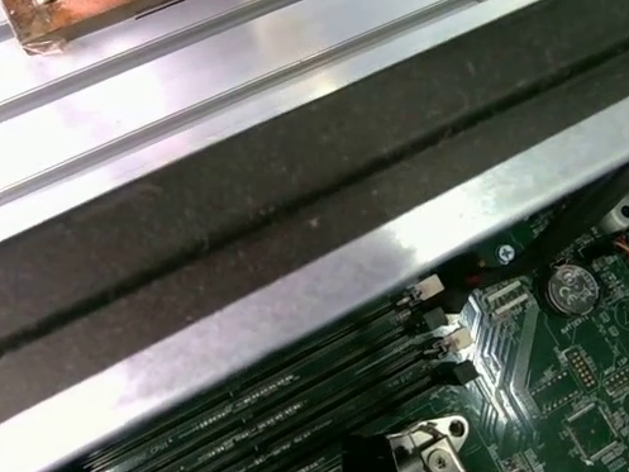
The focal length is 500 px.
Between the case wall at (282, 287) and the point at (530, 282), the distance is one hundred eighty-two millimetres.
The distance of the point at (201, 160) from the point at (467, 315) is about one hundred seventy-one millimetres.
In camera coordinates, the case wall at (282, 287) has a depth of forty-three millimetres.
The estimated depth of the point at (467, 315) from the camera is one hundred ninety-five millimetres.
